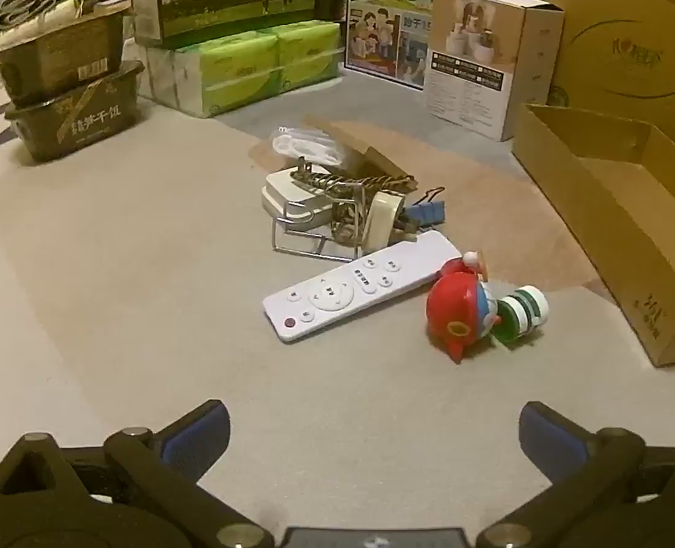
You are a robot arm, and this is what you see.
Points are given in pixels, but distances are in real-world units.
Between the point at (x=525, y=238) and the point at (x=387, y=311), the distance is 0.16 m.
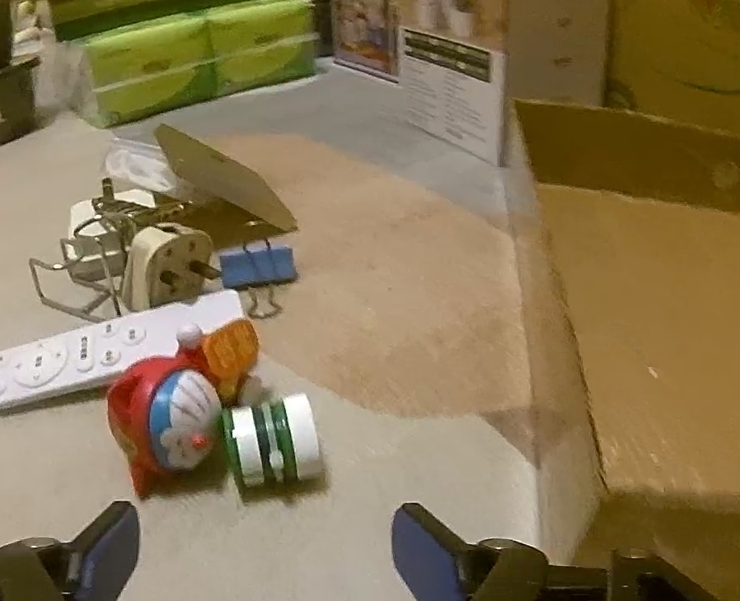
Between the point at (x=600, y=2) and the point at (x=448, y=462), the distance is 0.41 m.
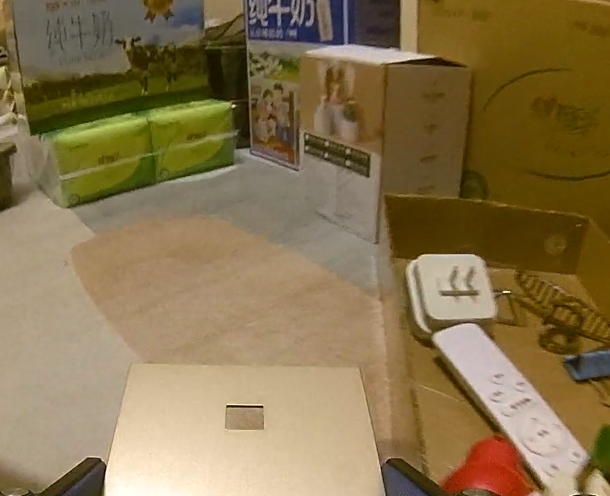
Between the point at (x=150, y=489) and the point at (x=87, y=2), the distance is 0.65 m.
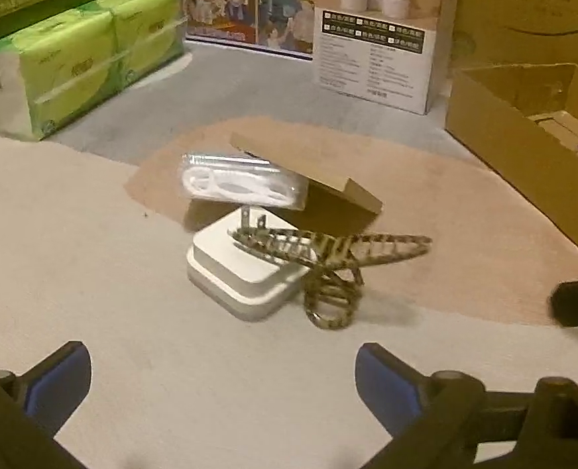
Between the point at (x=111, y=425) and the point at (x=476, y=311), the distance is 0.22 m.
